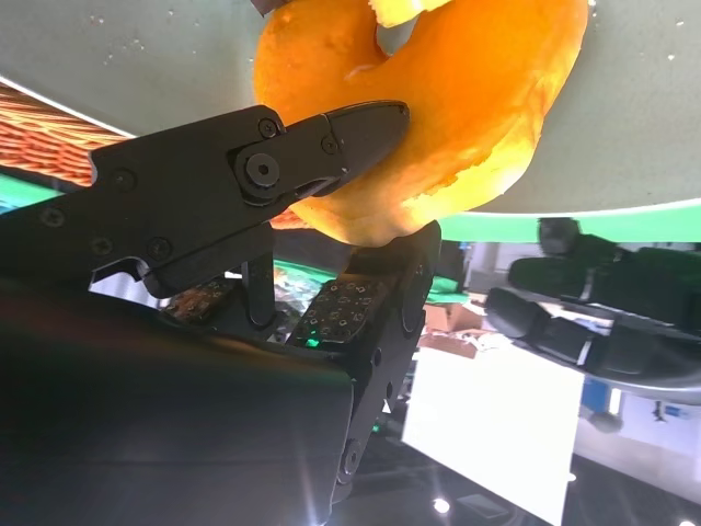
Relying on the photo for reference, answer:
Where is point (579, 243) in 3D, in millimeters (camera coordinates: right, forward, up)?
(124, 234, 10)

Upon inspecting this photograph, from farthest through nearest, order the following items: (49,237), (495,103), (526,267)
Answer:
(526,267)
(495,103)
(49,237)

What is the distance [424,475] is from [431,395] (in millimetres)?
1892

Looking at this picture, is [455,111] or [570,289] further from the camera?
[570,289]

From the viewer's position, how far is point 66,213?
62mm

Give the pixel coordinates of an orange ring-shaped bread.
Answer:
[460, 109]

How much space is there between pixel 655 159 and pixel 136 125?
17.1cm

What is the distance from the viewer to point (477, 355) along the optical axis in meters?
2.43

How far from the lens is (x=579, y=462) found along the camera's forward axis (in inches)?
156.30

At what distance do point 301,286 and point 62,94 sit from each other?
0.91 m

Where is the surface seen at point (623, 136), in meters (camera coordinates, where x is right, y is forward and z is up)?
(0.089, 0.140, 0.042)

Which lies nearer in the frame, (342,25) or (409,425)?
(342,25)

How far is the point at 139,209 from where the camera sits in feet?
0.23

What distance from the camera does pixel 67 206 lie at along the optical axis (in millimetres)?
62

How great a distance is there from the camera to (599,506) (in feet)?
12.05

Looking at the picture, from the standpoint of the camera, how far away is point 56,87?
0.419 ft

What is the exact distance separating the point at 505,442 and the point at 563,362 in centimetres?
227.8

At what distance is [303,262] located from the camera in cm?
95.5
